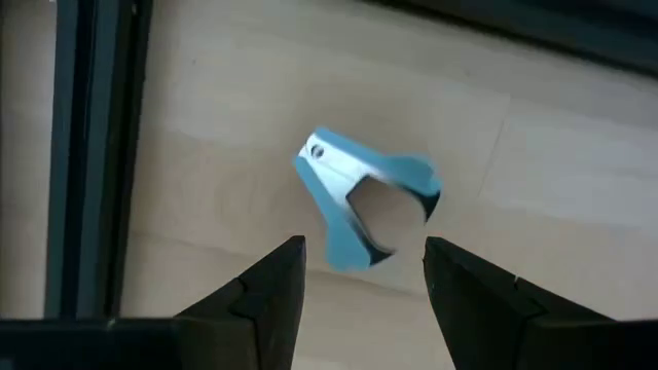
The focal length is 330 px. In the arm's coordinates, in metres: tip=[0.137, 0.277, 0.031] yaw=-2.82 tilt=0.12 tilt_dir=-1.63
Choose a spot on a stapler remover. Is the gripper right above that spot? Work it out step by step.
Stapler remover: pixel (337, 179)
Going straight down, the gripper lands at: (357, 232)
Error right in the image: about -0.007 m
Error up in the image: about 0.019 m
Image right, in the arm's axes = (cos(yaw), sin(yaw)) = (cos(-2.82), sin(-2.82)) = (-0.949, -0.316)
Image up, in the arm's axes = (-sin(yaw), cos(yaw)) = (0.316, -0.949)
Move = error right * image right + error up * image up = -0.007 * (-0.949, -0.316) + 0.019 * (0.316, -0.949) = (0.013, -0.016) m
Goal = tip + move = (0.137, 0.277) + (0.013, -0.016) = (0.150, 0.261) m
Distance to move = sqrt(0.013^2 + (-0.016)^2) = 0.021 m
Lined up (within 0.02 m)? 0.021 >= 0.02, so no
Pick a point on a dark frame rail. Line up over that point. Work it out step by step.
Dark frame rail: pixel (88, 154)
Going straight down, the gripper lands at: (357, 232)
Error right in the image: about -0.096 m
Error up in the image: about 0.029 m
Image right, in the arm's axes = (cos(yaw), sin(yaw)) = (cos(-2.82), sin(-2.82)) = (-0.949, -0.316)
Image up, in the arm's axes = (-sin(yaw), cos(yaw)) = (0.316, -0.949)
Move = error right * image right + error up * image up = -0.096 * (-0.949, -0.316) + 0.029 * (0.316, -0.949) = (0.100, 0.003) m
Goal = tip + move = (0.137, 0.277) + (0.100, 0.003) = (0.237, 0.280) m
Distance to move = sqrt(0.100^2 + 0.003^2) = 0.100 m
Lined up to begin with (within 0.02 m)? 0.100 >= 0.02, so no
